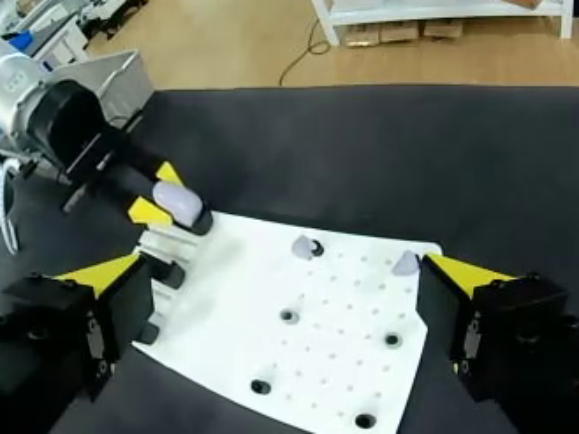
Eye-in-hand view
Is the gap between the camera and the case at (175, 192) smaller than 0.6m? Answer: Yes
From the camera's point of view, is the spot at pixel (307, 287) more than 0.21m away? Answer: Yes
Depth of the spot at pixel (345, 209) from the viewer, in m? Answer: 0.324
dist the case at (175, 192) to the spot at pixel (345, 209), in m? Answer: 0.151
Figure out whether the spot at pixel (549, 55) or the spot at pixel (148, 396) is nearer the camera. Answer: spot at pixel (148, 396)
Estimate the distance that separates the spot at pixel (307, 287) and the spot at pixel (555, 58). In m, please. Answer: 1.484
Tell me the distance from the viewpoint to the spot at pixel (555, 58). In m, please. Answer: 1.116
